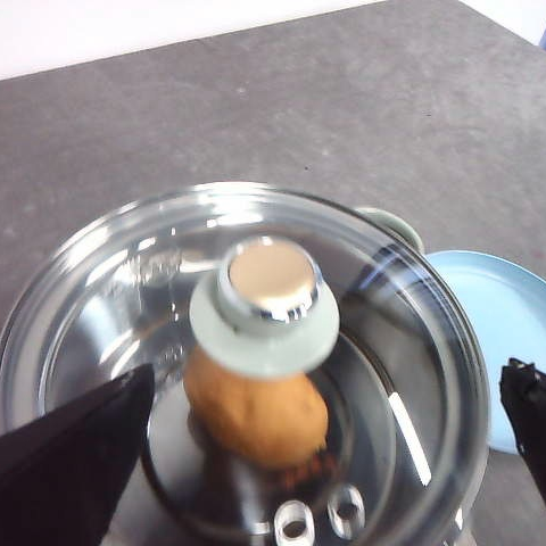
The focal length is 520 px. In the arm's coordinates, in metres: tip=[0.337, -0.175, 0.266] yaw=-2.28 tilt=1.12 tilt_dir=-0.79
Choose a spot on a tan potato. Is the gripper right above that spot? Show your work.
Tan potato: at (270, 421)
Spot straight below the gripper: (292, 516)
Offset right in the image ~ -0.011 m
Offset up in the image ~ 0.065 m
Image right, in the arm's axes = (cos(yaw), sin(yaw)) = (cos(-2.28), sin(-2.28)) = (-0.651, -0.759)
Image up, in the arm's axes = (-sin(yaw), cos(yaw)) = (0.759, -0.651)
Move = offset right * image right + offset up * image up = -0.011 * (-0.651, -0.759) + 0.065 * (0.759, -0.651) = (0.056, -0.034) m
Target = tip + move = (0.337, -0.175) + (0.056, -0.034) = (0.393, -0.209) m
Length of the move = sqrt(0.056**2 + (-0.034)**2) = 0.066 m
Lined up (within 0.02 m)? 0.066 >= 0.02, so no
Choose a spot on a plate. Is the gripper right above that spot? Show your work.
Plate: at (522, 319)
Spot straight below the gripper: (292, 516)
Offset right in the image ~ 0.222 m
Offset up in the image ~ 0.235 m
Image right, in the arm's axes = (cos(yaw), sin(yaw)) = (cos(-2.28), sin(-2.28)) = (-0.651, -0.759)
Image up, in the arm's axes = (-sin(yaw), cos(yaw)) = (0.759, -0.651)
Move = offset right * image right + offset up * image up = 0.222 * (-0.651, -0.759) + 0.235 * (0.759, -0.651) = (0.034, -0.321) m
Target = tip + move = (0.337, -0.175) + (0.034, -0.321) = (0.371, -0.496) m
Length of the move = sqrt(0.034**2 + (-0.321)**2) = 0.323 m
Lined up (within 0.02 m)? 0.323 >= 0.02, so no
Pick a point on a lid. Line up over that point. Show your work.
Lid: at (394, 478)
Spot straight below the gripper: (292, 516)
Offset right in the image ~ 0.064 m
Offset up in the image ~ 0.048 m
Image right, in the arm's axes = (cos(yaw), sin(yaw)) = (cos(-2.28), sin(-2.28)) = (-0.651, -0.759)
Image up, in the arm's axes = (-sin(yaw), cos(yaw)) = (0.759, -0.651)
Move = offset right * image right + offset up * image up = 0.064 * (-0.651, -0.759) + 0.048 * (0.759, -0.651) = (-0.005, -0.080) m
Target = tip + move = (0.337, -0.175) + (-0.005, -0.080) = (0.332, -0.255) m
Length of the move = sqrt((-0.005)**2 + (-0.080)**2) = 0.080 m
Lined up already (within 0.02 m)? 0.080 >= 0.02, so no
